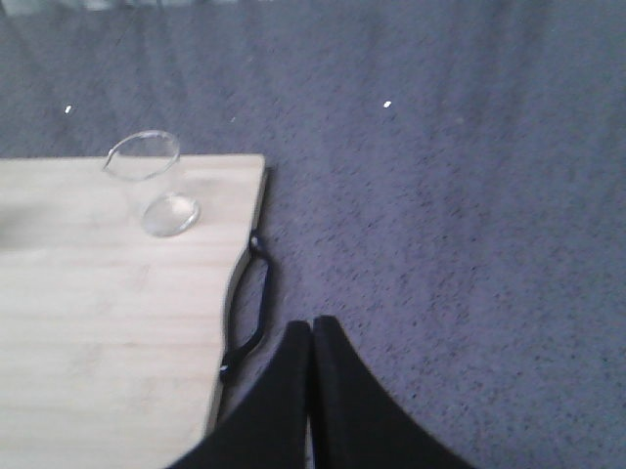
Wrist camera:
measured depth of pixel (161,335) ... 30.2 cm
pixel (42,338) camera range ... 30.9 cm
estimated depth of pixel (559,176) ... 39.2 cm
